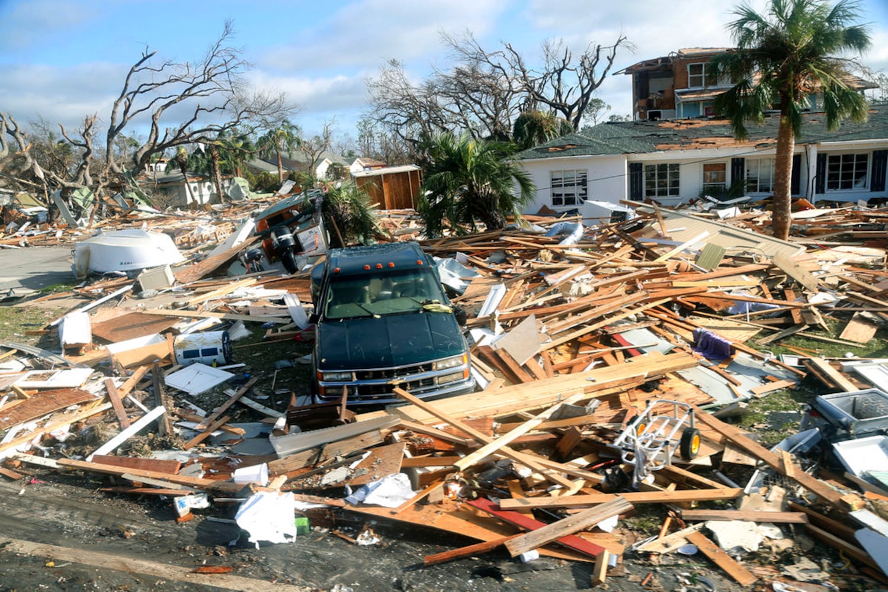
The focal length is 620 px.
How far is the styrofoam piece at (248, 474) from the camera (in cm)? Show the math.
Edges: (233, 473), (268, 474)
Real span ~ 33.3 cm
Span in pixels = sqrt((268 - 233)**2 + (474 - 473)**2) = 35 px
Distance = focal length * real span / span in pixels = 620 * 33.3 / 35 = 589.9 cm
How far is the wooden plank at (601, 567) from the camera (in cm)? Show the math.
Edges: (604, 550), (597, 585)
Real span ~ 26.5 cm
Span in pixels = sqrt((604 - 597)**2 + (585 - 550)**2) = 36 px
Distance = focal length * real span / span in pixels = 620 * 26.5 / 36 = 456.4 cm
